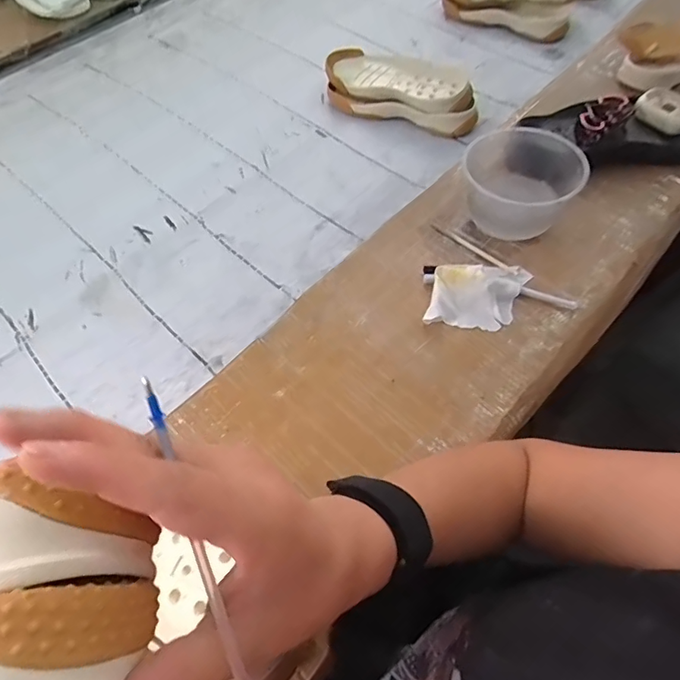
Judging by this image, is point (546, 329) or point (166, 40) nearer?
point (546, 329)

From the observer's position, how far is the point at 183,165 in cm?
75.3

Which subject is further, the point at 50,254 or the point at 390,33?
the point at 390,33

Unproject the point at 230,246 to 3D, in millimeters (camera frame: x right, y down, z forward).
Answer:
(-150, -127, 654)

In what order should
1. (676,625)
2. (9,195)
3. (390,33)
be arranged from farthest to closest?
(390,33), (9,195), (676,625)

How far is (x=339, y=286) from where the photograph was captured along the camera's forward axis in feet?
1.850

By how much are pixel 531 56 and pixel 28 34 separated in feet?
3.233

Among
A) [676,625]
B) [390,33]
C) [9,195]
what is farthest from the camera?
[390,33]

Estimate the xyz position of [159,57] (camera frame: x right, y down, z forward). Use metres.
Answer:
(-0.357, -0.557, 0.941)

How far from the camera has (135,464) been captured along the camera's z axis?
139mm

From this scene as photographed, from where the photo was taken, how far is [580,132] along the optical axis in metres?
0.650

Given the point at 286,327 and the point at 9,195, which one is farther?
the point at 9,195

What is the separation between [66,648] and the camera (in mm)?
126

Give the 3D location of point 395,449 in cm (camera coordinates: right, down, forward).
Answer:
(5.4, 10.6, 46.1)

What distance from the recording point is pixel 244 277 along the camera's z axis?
0.622m

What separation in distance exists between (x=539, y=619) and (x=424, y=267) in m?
0.393

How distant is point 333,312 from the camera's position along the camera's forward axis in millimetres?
545

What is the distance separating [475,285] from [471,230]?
0.112 m

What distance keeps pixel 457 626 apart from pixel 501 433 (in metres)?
0.208

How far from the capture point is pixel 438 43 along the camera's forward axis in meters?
0.976

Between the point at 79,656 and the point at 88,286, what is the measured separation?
23.15 inches

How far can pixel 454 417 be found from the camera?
1.556ft

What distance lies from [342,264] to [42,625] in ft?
1.605
